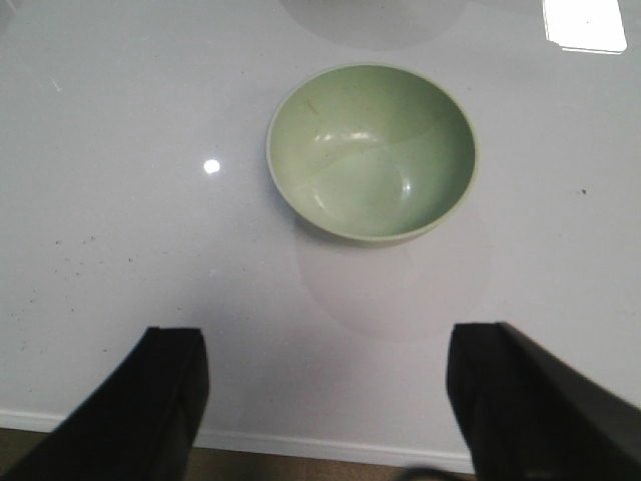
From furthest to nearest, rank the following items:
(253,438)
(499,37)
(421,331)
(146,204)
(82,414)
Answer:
(499,37), (146,204), (421,331), (253,438), (82,414)

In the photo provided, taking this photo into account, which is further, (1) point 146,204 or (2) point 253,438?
(1) point 146,204

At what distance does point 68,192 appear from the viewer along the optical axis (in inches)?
14.22

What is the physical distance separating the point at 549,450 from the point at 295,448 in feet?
0.801

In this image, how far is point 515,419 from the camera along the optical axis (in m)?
0.078

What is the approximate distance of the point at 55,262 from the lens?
33.8 cm

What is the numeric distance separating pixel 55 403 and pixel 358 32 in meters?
0.363

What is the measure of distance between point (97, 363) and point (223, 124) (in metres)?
0.194

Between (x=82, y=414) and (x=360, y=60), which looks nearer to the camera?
(x=82, y=414)

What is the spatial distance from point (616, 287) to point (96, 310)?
346mm

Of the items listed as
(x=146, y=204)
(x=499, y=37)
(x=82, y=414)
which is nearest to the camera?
(x=82, y=414)

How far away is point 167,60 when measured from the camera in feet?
1.365

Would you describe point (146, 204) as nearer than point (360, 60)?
Yes

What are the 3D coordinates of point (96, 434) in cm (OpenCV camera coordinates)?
(-3.3, 3.1, 7.5)

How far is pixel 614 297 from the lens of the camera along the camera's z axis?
332 mm

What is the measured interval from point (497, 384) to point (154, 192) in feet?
1.047

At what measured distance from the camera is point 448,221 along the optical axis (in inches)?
14.02

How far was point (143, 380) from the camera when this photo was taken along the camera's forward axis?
0.087 m

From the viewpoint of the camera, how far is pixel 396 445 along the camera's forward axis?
292mm

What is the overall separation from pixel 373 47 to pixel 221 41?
0.427 feet

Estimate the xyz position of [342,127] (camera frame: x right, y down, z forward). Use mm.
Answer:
(19, -79, 385)

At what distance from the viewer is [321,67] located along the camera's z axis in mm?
417

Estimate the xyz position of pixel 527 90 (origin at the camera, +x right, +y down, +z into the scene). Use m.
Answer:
(0.172, -0.113, 0.407)
